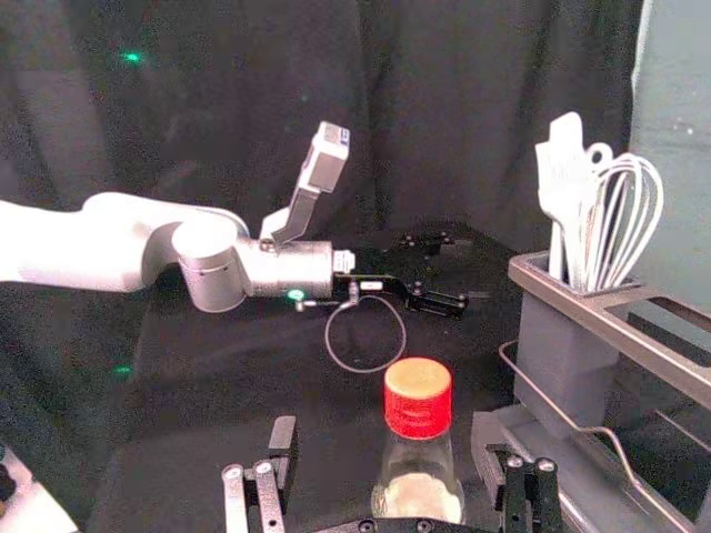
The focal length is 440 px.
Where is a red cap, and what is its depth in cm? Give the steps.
Location: (418, 382)
Opposite edges: (418, 358), (418, 439)
Size in the image = 439 - 358 = 81 px
Physical size: about 3.5 cm
Depth = focal length * physical size / size in the image = 440 * 3.5 / 81 = 19.0 cm
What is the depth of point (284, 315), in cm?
59.5
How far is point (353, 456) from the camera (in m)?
0.373
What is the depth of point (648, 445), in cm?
36.1
